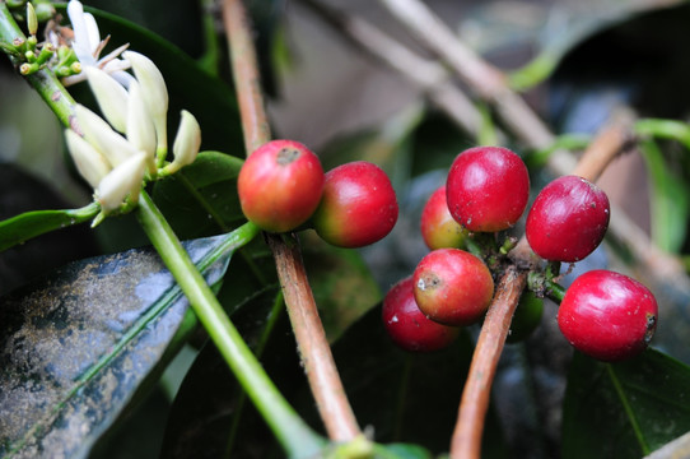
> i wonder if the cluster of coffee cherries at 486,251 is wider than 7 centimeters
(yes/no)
No.
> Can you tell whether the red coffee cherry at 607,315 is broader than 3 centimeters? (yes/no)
No.
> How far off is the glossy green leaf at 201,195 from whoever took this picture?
Roughly 18.3 centimeters.
